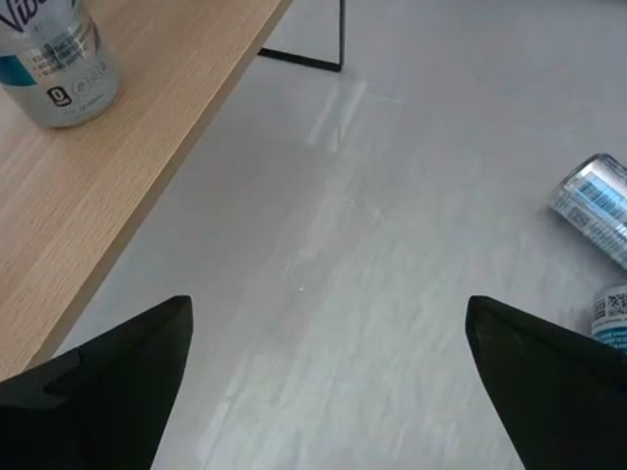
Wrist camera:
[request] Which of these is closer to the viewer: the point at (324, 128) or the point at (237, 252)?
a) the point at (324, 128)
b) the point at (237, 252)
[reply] b)
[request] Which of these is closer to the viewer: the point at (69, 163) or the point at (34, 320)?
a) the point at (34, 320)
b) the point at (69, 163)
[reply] a)
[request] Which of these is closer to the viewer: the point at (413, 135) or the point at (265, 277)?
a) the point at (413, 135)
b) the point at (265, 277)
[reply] b)
